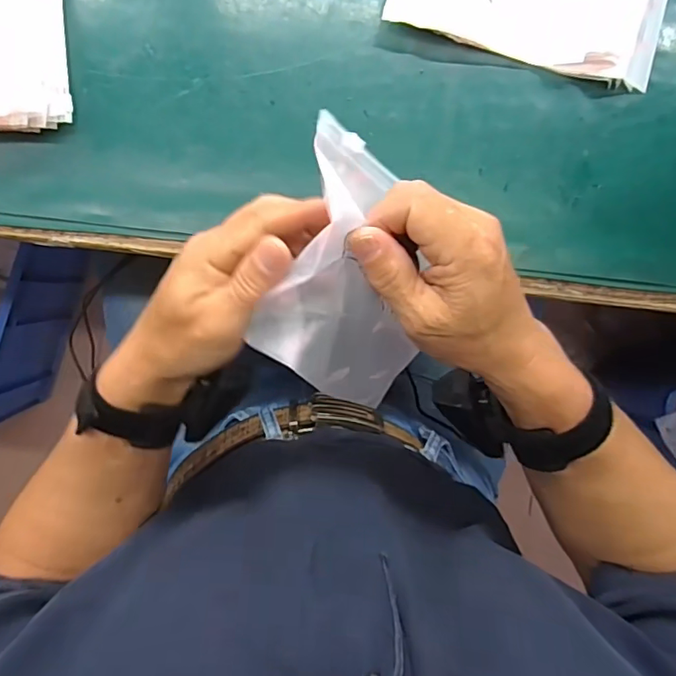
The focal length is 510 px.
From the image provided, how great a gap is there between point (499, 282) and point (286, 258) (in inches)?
4.31

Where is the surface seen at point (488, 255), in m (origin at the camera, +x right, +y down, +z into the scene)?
(0.073, -0.043, 0.251)

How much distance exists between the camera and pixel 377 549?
27.8 centimetres

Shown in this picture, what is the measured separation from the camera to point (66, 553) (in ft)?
1.043

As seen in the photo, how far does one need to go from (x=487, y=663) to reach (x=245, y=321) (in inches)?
7.38

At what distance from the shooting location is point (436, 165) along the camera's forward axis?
369 millimetres

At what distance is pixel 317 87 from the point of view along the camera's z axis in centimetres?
35.7

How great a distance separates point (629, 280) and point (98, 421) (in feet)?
1.264

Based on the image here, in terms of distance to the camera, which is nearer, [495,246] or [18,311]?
[495,246]

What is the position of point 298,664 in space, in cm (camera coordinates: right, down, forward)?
(-1.7, 12.7, 22.2)

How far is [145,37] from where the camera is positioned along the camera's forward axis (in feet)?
1.144

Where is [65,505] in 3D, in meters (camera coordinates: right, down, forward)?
(-0.167, 0.099, 0.319)

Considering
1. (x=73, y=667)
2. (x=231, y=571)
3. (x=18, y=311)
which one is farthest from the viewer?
(x=18, y=311)

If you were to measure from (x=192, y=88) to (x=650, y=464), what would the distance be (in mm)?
397

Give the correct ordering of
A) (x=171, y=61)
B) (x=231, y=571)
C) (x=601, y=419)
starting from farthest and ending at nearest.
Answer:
1. (x=171, y=61)
2. (x=601, y=419)
3. (x=231, y=571)

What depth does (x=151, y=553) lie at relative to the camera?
30.7cm

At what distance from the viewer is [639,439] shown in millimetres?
343

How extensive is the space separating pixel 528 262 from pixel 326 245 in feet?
0.660

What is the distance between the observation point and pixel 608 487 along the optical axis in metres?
0.332

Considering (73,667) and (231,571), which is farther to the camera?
(231,571)

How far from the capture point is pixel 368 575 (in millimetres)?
257

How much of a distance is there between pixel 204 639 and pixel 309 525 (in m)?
0.074
